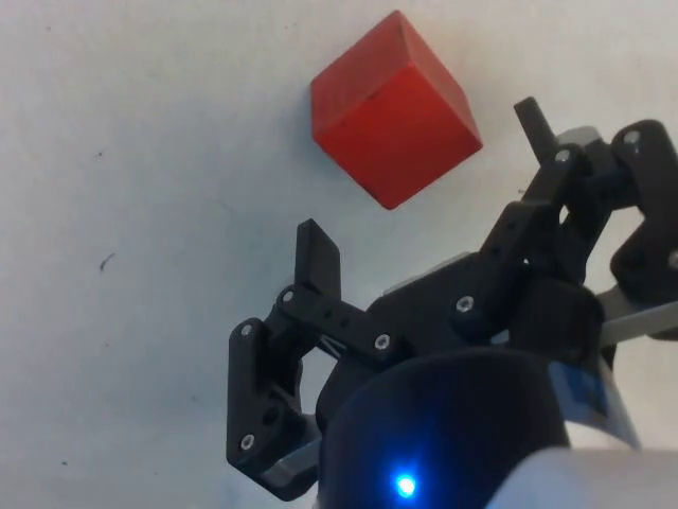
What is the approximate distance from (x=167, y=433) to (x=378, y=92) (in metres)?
0.323

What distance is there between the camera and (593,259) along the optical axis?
36.3 cm

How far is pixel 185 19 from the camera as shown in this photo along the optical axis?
26.8cm

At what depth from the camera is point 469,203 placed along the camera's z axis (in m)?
0.334

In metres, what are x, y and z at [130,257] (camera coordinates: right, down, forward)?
(-0.115, -0.005, 0.352)

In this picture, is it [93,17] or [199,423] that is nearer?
[93,17]

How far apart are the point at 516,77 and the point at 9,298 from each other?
0.298 metres

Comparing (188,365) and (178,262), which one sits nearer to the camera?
(178,262)

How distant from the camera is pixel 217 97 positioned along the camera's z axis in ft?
0.955

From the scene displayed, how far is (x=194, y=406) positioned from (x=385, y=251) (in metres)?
0.186

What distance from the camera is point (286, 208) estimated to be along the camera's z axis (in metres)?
0.333

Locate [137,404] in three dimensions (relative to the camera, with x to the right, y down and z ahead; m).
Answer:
(-0.139, 0.094, 0.441)

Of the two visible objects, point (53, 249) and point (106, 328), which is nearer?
point (53, 249)

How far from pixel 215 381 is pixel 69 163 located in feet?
0.578

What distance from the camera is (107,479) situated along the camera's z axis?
0.502 meters

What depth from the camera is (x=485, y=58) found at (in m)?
0.283

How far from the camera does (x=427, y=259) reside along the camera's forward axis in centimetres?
35.9

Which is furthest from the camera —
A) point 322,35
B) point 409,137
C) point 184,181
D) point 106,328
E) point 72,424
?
point 72,424

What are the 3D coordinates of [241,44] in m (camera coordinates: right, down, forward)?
(-0.043, -0.094, 0.275)

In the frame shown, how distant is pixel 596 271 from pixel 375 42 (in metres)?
0.195

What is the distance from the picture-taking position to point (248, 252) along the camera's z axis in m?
0.352

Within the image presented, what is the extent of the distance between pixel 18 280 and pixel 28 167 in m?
0.079

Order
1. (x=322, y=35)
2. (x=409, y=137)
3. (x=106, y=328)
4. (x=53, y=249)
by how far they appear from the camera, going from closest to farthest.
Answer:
(x=409, y=137) < (x=322, y=35) < (x=53, y=249) < (x=106, y=328)
